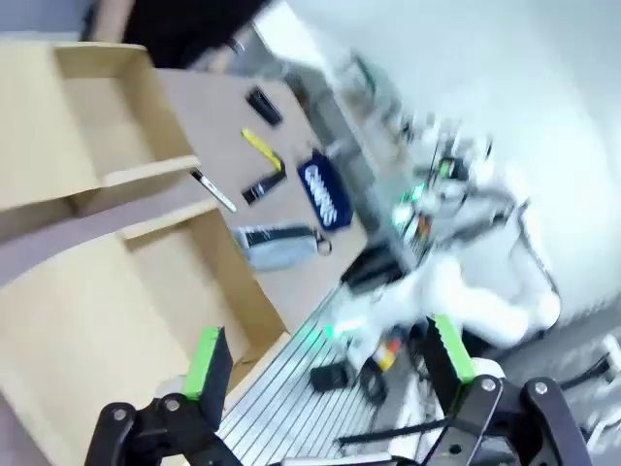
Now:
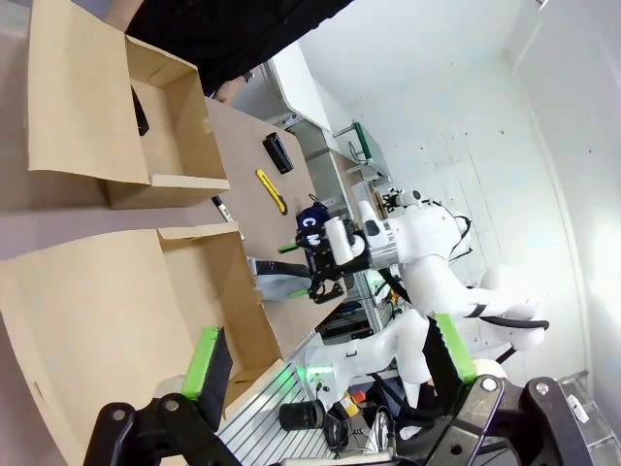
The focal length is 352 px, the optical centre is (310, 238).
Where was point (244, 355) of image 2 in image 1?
[249, 331]
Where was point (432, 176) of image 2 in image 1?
[446, 95]
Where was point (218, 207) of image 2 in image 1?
[200, 180]
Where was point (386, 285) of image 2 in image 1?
[413, 221]
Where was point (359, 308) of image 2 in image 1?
[390, 246]
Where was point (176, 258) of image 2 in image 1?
[159, 248]
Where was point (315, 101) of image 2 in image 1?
[308, 44]
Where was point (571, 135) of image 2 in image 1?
[580, 41]
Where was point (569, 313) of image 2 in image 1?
[604, 225]
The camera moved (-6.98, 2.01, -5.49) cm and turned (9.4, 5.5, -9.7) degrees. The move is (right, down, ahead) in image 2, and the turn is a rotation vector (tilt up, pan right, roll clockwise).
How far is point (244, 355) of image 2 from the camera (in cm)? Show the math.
Same point in image 1: (249, 331)
Lens distortion: too large to triangulate
Depth by eye ~ 56.9 cm
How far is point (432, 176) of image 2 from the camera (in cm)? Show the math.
Same point in image 1: (446, 95)
Lens distortion: too large to triangulate
Depth by eye ~ 320.8 cm
